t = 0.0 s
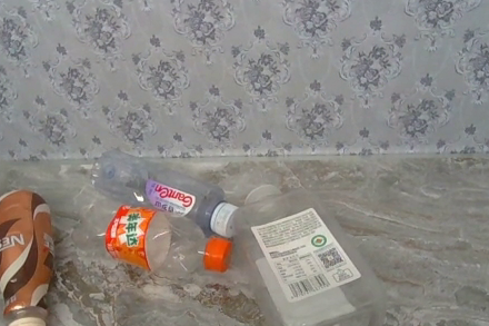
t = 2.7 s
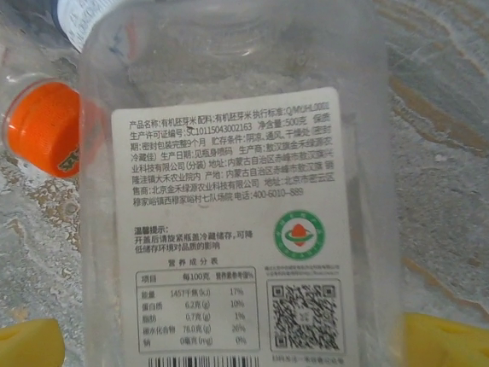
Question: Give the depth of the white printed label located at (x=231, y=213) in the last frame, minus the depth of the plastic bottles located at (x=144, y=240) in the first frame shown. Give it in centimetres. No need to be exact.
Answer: -31 centimeters

